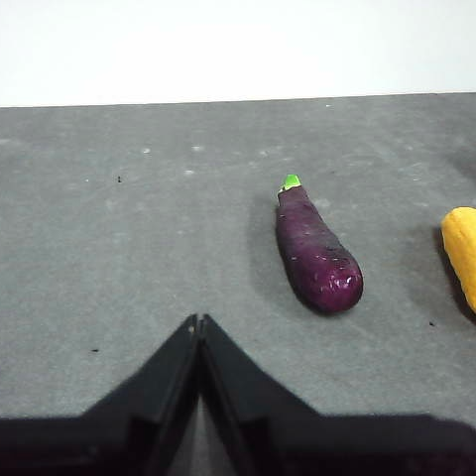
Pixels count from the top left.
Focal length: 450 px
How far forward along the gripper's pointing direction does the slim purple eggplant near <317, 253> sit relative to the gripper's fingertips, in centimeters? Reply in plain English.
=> Measured along the approach axis, the fingertips are short of the slim purple eggplant near <317, 253> by 16.7 cm.
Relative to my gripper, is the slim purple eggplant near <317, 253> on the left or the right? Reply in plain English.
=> To line up with the slim purple eggplant near <317, 253>, the gripper must shift right.
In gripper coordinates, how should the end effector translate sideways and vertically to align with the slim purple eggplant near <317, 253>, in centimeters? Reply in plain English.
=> The in-plane displacement from the gripper axis to the slim purple eggplant near <317, 253> amounts to 8.0 cm right and 4.4 cm down.
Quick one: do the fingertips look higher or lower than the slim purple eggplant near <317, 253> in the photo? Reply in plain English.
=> In the photo, the fingertips appear lower than the slim purple eggplant near <317, 253>.
